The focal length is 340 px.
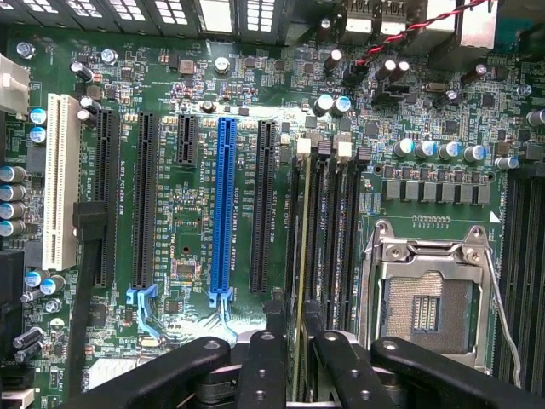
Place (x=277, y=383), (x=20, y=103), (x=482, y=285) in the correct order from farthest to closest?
(x=482, y=285) > (x=20, y=103) > (x=277, y=383)

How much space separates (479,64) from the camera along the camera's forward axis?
18.5 centimetres

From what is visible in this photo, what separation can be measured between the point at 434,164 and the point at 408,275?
64 millimetres

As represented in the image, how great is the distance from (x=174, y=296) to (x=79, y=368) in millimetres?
62

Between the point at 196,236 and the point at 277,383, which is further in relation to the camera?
the point at 196,236

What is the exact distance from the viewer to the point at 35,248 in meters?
0.172

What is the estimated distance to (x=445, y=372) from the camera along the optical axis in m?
0.086

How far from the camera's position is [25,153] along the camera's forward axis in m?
0.173

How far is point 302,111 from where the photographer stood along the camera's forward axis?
18.2cm

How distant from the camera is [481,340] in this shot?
0.625 feet

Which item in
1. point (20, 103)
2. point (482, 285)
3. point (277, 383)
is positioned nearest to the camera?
point (277, 383)

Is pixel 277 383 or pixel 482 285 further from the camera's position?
pixel 482 285

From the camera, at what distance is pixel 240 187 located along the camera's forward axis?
18.1 cm

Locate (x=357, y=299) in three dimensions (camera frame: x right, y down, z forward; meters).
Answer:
(0.048, 0.050, 0.186)

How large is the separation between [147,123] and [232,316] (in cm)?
11.1

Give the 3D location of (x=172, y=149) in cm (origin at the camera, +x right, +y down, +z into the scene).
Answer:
(-5.3, -3.1, 17.8)

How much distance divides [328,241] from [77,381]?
153 mm

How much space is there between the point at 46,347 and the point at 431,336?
21.1cm

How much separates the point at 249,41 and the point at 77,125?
0.328 feet

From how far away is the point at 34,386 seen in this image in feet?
0.583

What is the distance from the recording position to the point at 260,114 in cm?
18.1

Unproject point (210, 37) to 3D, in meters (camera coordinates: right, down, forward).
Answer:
(-0.032, -0.090, 0.176)

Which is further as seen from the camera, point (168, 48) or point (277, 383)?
point (168, 48)
